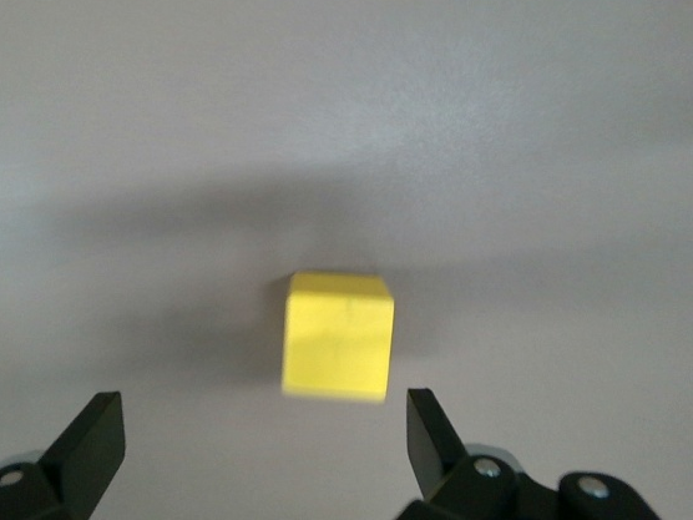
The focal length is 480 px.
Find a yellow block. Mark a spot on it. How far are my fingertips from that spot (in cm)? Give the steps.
Where the fingertips would meet: pixel (265, 398), depth ≈ 16.4 cm
Yellow block: pixel (339, 334), depth ≈ 22.2 cm
Forward = object depth - fingertip depth = 22.2 - 16.4 = 5.8 cm
Right of the fingertips ≈ 3.0 cm
Down from the fingertips ≈ -0.8 cm
Straight-line distance = sqrt(forward^2 + right^2 + down^2) = sqrt(5.8^2 + 3.0^2 + (-0.8)^2) = 6.6 cm
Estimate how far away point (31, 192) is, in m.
0.266
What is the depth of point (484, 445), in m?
0.265
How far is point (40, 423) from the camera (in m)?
0.283
